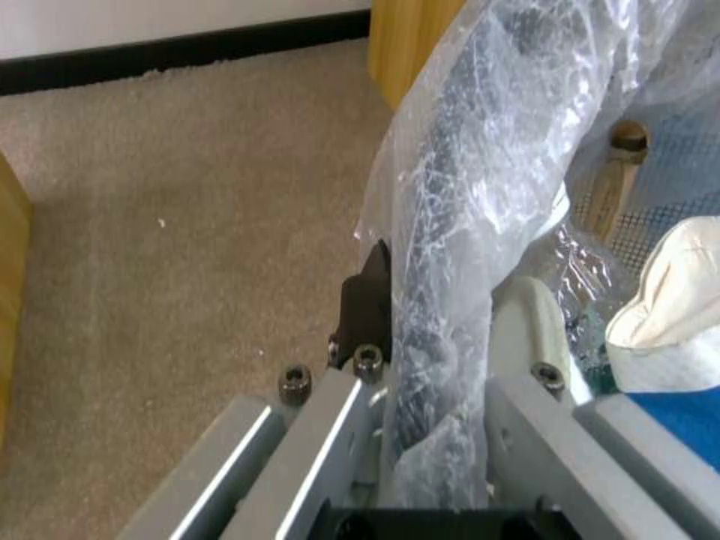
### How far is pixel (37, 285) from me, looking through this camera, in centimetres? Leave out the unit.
46.7

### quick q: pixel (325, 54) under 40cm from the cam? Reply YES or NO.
NO

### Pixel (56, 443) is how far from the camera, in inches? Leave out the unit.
14.7

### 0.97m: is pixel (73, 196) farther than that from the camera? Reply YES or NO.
NO

